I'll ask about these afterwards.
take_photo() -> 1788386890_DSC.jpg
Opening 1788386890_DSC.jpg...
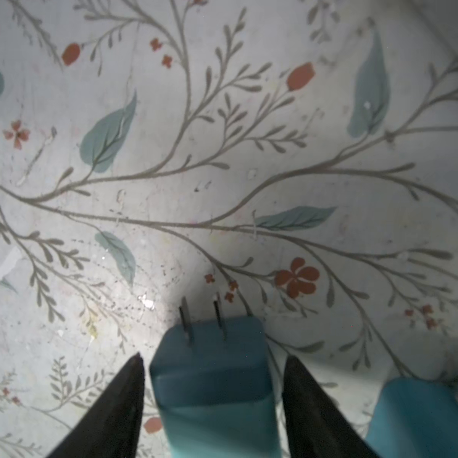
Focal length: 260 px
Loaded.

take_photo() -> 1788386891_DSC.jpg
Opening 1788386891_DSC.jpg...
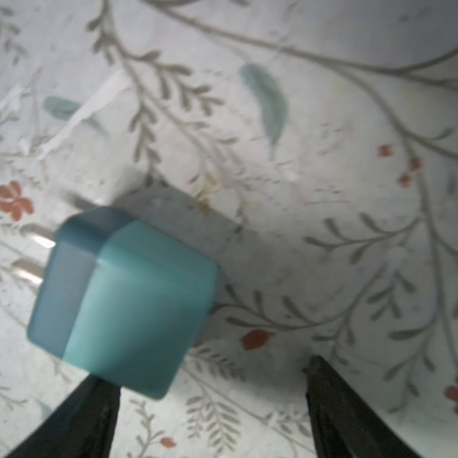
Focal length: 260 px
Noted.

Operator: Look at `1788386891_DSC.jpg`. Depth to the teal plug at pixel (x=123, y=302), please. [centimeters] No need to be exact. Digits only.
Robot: 7
